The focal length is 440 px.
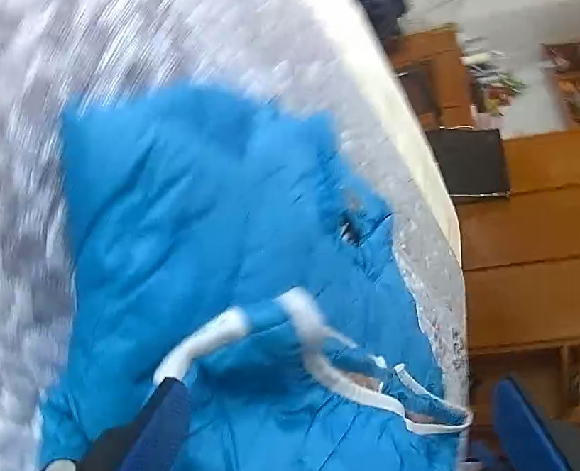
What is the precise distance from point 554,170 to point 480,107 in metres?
0.983

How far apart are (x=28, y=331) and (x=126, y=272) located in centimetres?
4.9

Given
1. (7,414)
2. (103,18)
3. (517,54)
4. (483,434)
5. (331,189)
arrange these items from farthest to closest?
(517,54), (483,434), (331,189), (103,18), (7,414)

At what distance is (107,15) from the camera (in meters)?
0.198

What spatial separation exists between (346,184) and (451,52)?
8.622 ft

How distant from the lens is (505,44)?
2.730 m

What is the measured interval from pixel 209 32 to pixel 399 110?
1.585 feet

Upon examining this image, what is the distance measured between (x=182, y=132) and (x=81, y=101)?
5.3 centimetres

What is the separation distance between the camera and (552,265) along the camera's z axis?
1.627 m

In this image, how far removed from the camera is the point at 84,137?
15.5cm

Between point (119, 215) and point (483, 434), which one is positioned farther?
point (483, 434)

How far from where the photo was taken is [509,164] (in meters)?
1.962

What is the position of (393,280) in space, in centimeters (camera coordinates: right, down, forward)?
(11.6, 5.0, 48.1)

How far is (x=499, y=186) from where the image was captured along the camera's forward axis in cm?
189.8

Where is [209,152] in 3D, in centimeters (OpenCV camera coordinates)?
(-3.9, -4.0, 20.6)

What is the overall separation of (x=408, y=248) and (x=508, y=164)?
5.483 feet

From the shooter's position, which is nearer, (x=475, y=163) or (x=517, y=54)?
(x=475, y=163)

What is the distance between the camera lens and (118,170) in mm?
157

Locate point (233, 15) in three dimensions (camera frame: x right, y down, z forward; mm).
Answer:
(-46, -168, 303)

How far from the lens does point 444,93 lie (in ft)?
7.897

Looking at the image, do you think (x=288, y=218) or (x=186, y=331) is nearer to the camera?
(x=186, y=331)

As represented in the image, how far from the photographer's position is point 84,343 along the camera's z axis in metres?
0.147

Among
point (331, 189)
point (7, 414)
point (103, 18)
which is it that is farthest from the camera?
point (331, 189)
